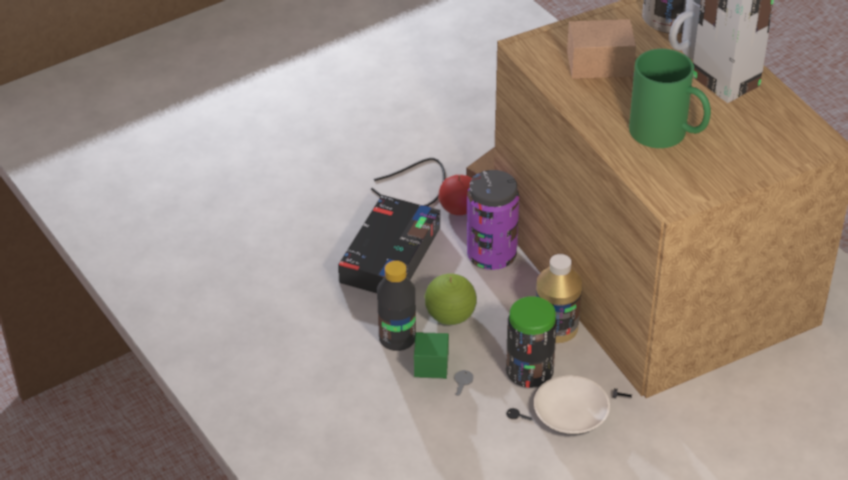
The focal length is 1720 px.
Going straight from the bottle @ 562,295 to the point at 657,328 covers 0.17 metres.
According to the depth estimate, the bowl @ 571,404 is 2.44 metres from the camera.
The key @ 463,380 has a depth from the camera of 2.47 metres.
